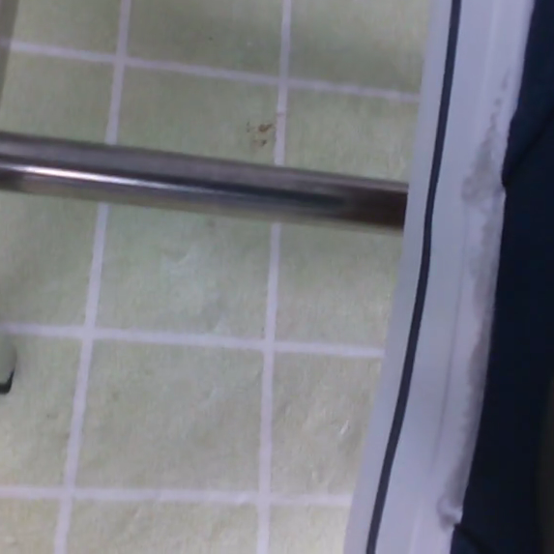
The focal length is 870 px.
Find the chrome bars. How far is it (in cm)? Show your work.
Location: (187, 182)
Endpoints: (183, 209), (190, 155)
Apparent size = sqrt((190 - 183)^2 + (209 - 155)^2) = 54 px
True size ≈ 1.1 cm
Distance = focal length * true size / apparent size = 870 * 1.1 / 54 = 17.7 cm
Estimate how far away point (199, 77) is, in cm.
25.6
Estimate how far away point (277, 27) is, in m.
0.267
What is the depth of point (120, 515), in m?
0.215
